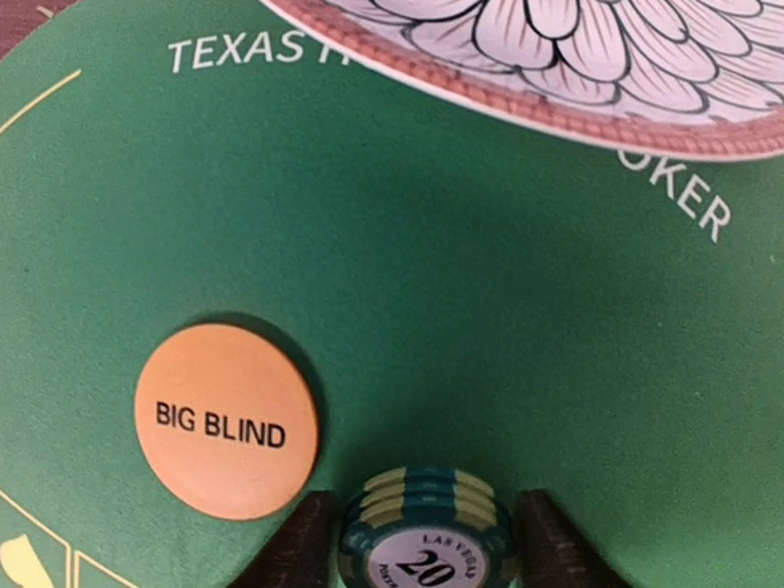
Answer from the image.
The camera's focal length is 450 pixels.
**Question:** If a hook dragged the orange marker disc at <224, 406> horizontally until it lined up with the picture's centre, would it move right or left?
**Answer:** right

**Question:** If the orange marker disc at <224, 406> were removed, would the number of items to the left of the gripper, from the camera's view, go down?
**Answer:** yes

